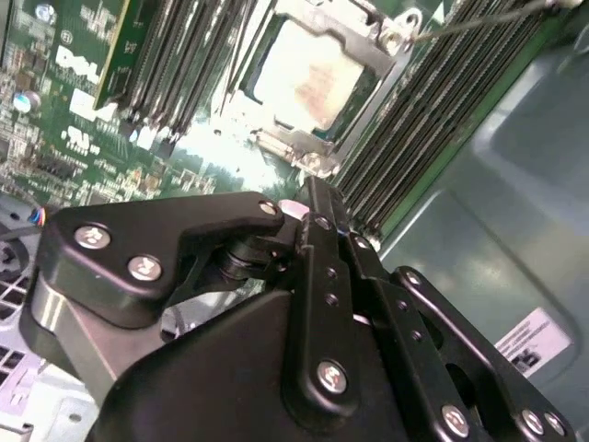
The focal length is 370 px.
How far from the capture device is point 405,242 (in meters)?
0.214

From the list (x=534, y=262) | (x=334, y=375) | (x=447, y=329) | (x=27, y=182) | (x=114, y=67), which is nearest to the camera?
(x=334, y=375)

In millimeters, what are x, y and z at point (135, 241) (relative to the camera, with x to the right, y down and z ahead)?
(-32, 5, 74)

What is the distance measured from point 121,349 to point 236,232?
4.3cm

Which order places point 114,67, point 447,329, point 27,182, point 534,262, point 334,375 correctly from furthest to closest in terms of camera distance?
point 27,182 → point 114,67 → point 534,262 → point 447,329 → point 334,375

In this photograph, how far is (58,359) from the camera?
0.248 ft

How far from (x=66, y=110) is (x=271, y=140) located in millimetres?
109

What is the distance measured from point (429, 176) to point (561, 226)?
0.280ft

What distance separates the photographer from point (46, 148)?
20.1cm

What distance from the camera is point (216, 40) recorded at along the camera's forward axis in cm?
17.4

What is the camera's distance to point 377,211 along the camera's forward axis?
8.61 inches

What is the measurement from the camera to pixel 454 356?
0.099m

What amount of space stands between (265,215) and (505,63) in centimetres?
15.5

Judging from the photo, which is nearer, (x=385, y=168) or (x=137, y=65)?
(x=137, y=65)

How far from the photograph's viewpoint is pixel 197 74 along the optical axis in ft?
0.594

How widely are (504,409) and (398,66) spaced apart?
0.155 metres

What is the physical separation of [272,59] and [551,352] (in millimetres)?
161

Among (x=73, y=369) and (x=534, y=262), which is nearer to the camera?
(x=73, y=369)

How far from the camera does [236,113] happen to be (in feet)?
0.614

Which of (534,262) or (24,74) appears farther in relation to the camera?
(24,74)

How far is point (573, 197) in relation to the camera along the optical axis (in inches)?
5.28

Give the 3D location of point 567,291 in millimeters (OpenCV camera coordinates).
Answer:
(90, 24, 118)

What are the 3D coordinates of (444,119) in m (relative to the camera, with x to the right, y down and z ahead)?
(0.081, -0.053, 0.193)
